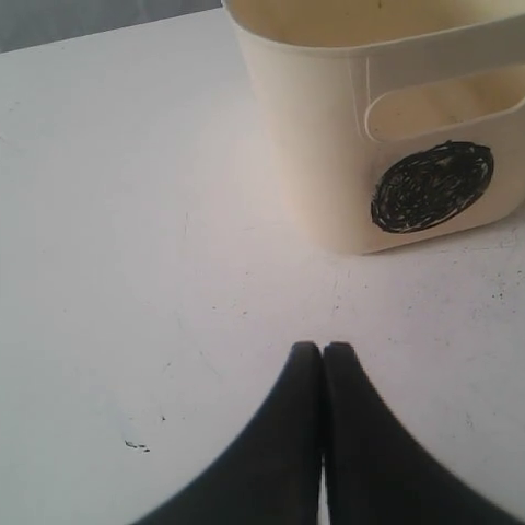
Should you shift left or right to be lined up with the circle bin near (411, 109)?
right
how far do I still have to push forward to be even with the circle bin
320 mm more.
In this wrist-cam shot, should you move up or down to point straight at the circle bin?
Looks like up.
